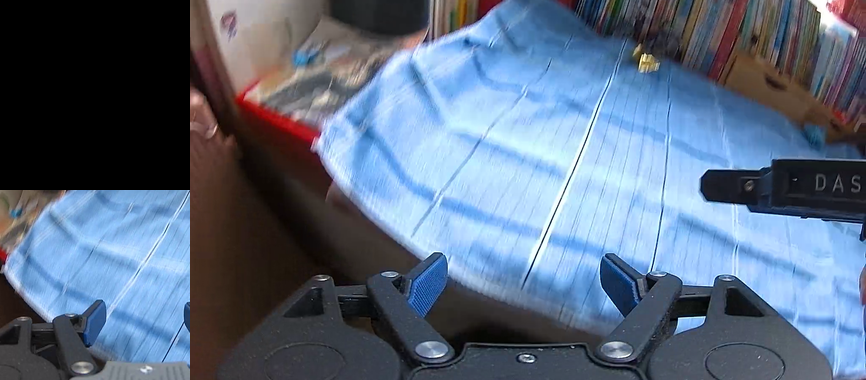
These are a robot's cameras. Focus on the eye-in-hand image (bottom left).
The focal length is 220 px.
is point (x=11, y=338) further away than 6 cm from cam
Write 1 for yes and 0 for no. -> 1
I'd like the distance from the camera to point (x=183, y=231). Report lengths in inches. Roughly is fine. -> 13 in
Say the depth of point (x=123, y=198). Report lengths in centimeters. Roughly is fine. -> 47 cm
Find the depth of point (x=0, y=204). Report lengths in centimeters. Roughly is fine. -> 60 cm
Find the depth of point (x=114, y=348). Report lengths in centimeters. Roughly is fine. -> 29 cm
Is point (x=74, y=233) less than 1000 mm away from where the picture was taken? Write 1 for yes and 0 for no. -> 1
